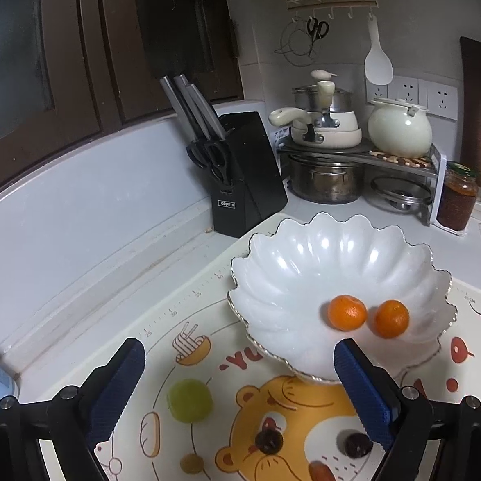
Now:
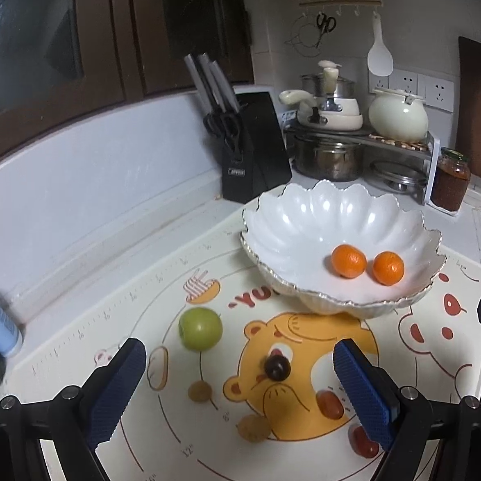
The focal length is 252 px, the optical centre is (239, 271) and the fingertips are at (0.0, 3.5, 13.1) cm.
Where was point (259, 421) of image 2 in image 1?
out of view
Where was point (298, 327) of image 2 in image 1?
[293, 393]
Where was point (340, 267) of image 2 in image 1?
[337, 322]
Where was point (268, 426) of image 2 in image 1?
out of view
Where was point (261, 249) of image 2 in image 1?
[252, 303]
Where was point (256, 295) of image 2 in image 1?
[249, 354]
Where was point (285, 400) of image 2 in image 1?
[277, 471]
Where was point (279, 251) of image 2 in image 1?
[273, 302]
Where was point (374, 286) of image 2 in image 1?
[375, 340]
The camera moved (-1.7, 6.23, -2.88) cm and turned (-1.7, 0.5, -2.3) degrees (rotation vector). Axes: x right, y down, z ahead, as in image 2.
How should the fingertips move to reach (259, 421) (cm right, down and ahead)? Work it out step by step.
In image 1: out of view, so can't triangulate
Estimated depth ≈ 20.1 cm
Right of the camera ≈ 1.9 cm
Down from the camera ≈ 13.7 cm
Offset = (right, down, depth) − fingertips = (1.9, 13.7, 20.1) − (0.0, 3.5, 13.1) = (1.9, 10.2, 7.0) cm
Between the fingers? no
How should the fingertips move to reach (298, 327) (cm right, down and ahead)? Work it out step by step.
In image 1: (293, 393)
Lens distortion: too large to triangulate
Estimated depth ≈ 28.0 cm
Right of the camera ≈ 6.8 cm
Down from the camera ≈ 6.5 cm
Offset = (right, down, depth) − fingertips = (6.8, 6.5, 28.0) − (0.0, 3.5, 13.1) = (6.8, 3.0, 14.9) cm
Between the fingers? no
